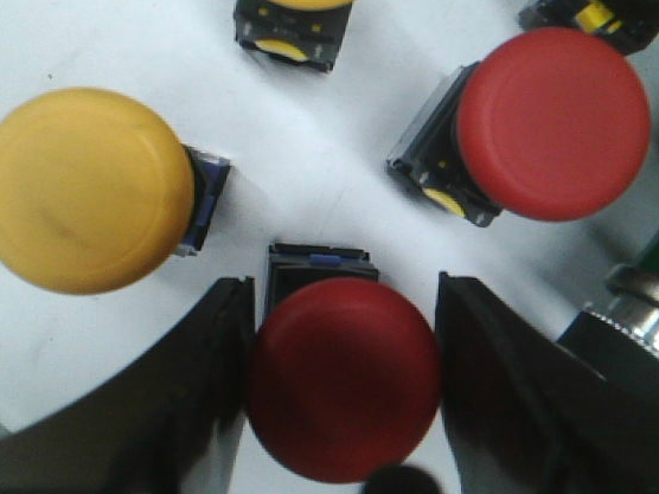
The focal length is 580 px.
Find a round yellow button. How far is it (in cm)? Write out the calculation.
Location: (85, 188)
Edge pixels: (84, 89), (84, 293)
Size in the image = 293 - 89 = 204 px
Physical size: about 3.7 cm
Distance = focal length * physical size / size in the image = 580 * 3.7 / 204 = 10.5 cm
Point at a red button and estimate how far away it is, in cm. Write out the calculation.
Location: (554, 117)
Edge pixels: (511, 210), (597, 38)
Size in the image = sqrt((597 - 511)^2 + (210 - 38)^2) = 192 px
Physical size: about 3.8 cm
Distance = focal length * physical size / size in the image = 580 * 3.8 / 192 = 11.5 cm
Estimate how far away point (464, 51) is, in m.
0.190
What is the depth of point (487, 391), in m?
0.093
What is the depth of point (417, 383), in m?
0.108
